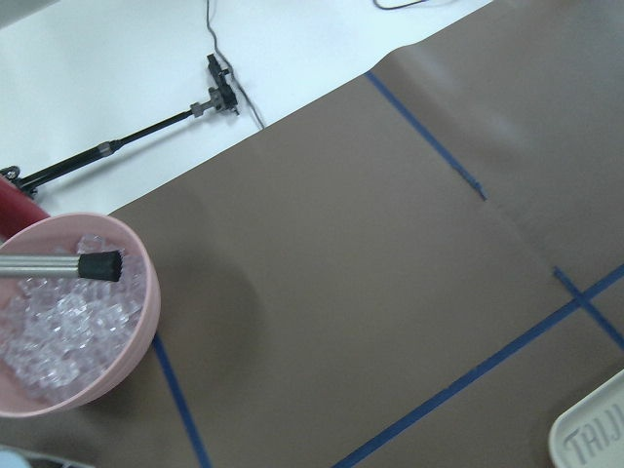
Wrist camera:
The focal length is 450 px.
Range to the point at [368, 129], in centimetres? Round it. 60
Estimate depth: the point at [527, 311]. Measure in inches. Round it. 18
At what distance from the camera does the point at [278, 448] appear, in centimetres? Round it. 44
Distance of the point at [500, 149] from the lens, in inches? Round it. 22
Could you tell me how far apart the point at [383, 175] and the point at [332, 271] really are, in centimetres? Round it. 14
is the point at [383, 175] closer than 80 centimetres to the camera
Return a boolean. True
